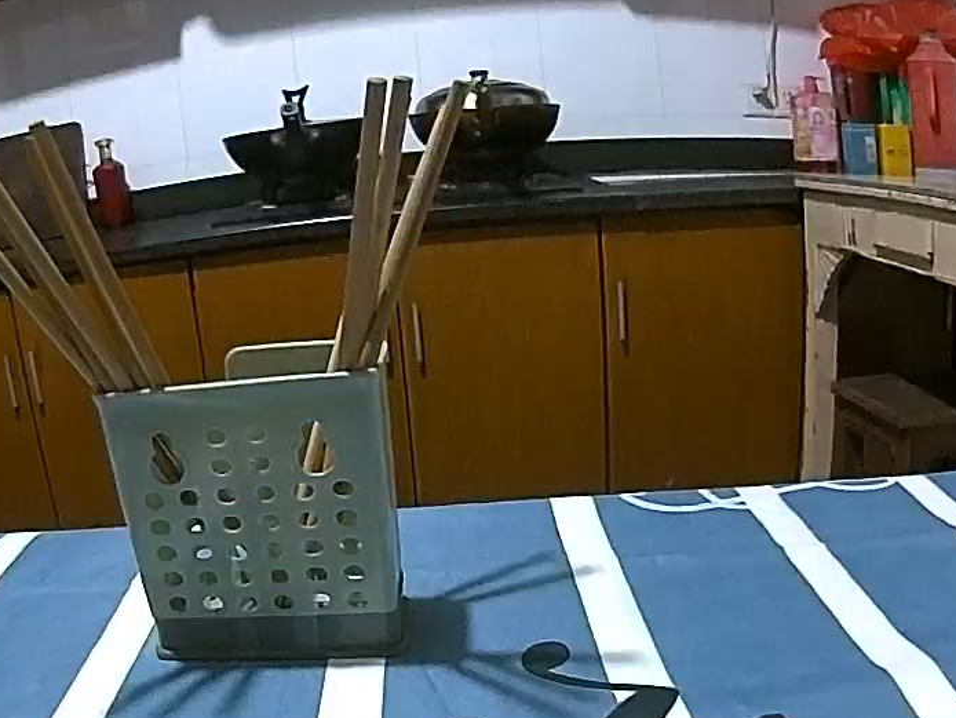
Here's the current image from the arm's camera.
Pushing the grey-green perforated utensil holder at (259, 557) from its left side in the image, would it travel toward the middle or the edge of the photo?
the middle
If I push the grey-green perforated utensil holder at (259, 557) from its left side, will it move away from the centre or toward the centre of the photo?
toward the centre
